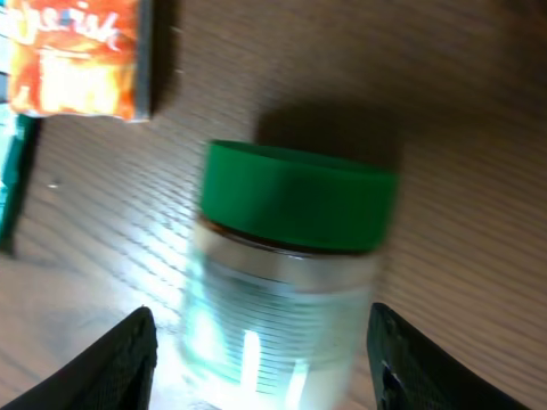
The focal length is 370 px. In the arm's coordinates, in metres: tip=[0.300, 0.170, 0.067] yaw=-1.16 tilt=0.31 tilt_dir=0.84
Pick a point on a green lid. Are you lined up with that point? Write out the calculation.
Green lid: pixel (300, 198)
Spot straight below the gripper: (262, 312)
Error right in the picture ≈ 0.010 m
Error up in the picture ≈ 0.034 m
Picture right, in the arm's axes = (cos(yaw), sin(yaw)) = (cos(-1.16), sin(-1.16)) = (0.399, -0.917)
Picture up, in the arm's axes = (-sin(yaw), cos(yaw)) = (0.917, 0.399)
Move = error right · picture right + error up · picture up = 0.010 · (0.399, -0.917) + 0.034 · (0.917, 0.399) = (0.035, 0.004) m
Target = tip + move = (0.300, 0.170) + (0.035, 0.004) = (0.335, 0.174) m
Distance to move = √(0.035² + 0.004²) = 0.035 m
Lined up (within 0.02 m)? 0.035 ≥ 0.02, so no
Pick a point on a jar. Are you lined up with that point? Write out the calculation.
Jar: pixel (293, 223)
Spot straight below the gripper: (262, 312)
Error right in the picture ≈ 0.008 m
Error up in the picture ≈ 0.027 m
Picture right, in the arm's axes = (cos(yaw), sin(yaw)) = (cos(-1.16), sin(-1.16)) = (0.399, -0.917)
Picture up, in the arm's axes = (-sin(yaw), cos(yaw)) = (0.917, 0.399)
Move = error right · picture right + error up · picture up = 0.008 · (0.399, -0.917) + 0.027 · (0.917, 0.399) = (0.028, 0.003) m
Target = tip + move = (0.300, 0.170) + (0.028, 0.003) = (0.328, 0.173) m
Distance to move = √(0.028² + 0.003²) = 0.028 m
Lined up (within 0.02 m)? 0.028 ≥ 0.02, so no
